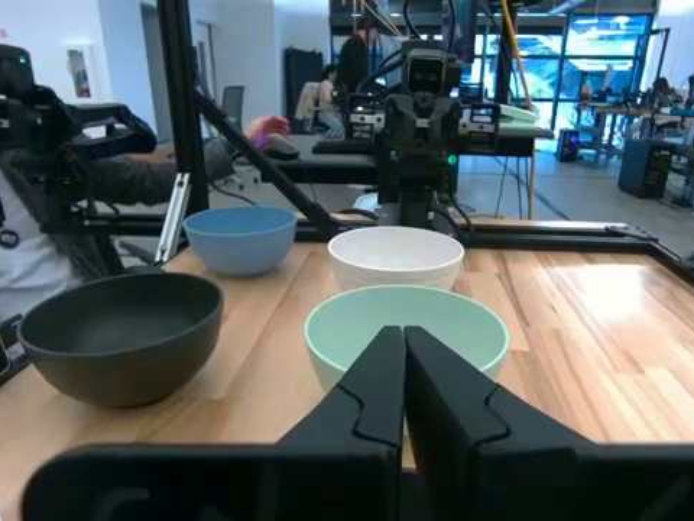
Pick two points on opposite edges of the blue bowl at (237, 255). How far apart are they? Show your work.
Actual span ~ 12.9 cm
Opposite edges: (191, 244), (293, 238)
Span in pixels = sqrt((293 - 191)**2 + (244 - 238)**2) = 102 px
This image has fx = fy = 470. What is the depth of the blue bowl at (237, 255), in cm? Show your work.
Distance = focal length * actual span / span in pixels = 470 * 12.9 / 102 = 59.4 cm
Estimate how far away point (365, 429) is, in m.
0.061
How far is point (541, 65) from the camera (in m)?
4.604
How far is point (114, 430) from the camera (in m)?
0.344
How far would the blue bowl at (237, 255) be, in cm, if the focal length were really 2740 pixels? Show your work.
Distance = focal length * actual span / span in pixels = 2740 * 12.9 / 102 = 346.5 cm
